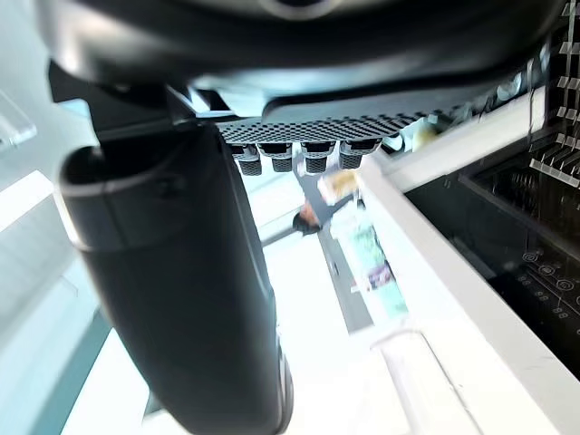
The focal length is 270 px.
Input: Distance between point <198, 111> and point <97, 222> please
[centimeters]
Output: 3.5 centimeters.
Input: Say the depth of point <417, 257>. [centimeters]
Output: 37.8 centimeters.
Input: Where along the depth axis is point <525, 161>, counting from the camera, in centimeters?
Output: 47.3 centimeters.
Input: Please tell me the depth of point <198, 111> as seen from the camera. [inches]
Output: 2.6 inches.
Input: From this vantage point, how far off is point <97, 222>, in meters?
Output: 0.045 meters.
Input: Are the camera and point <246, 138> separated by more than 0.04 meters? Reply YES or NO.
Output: YES.
